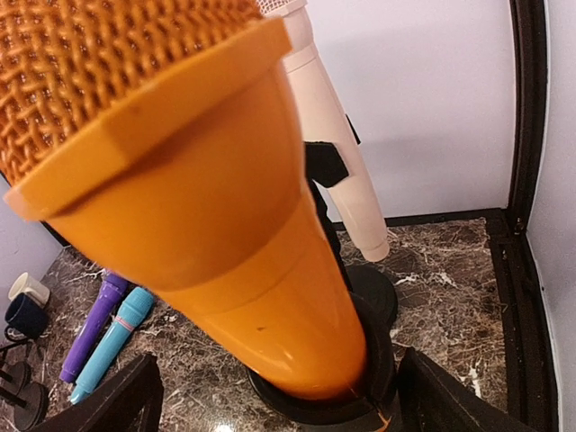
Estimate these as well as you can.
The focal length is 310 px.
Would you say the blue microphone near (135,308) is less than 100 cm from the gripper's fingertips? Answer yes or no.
yes
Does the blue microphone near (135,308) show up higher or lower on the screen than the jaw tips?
higher
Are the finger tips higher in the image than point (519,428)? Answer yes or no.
yes
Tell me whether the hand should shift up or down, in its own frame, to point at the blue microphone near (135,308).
down
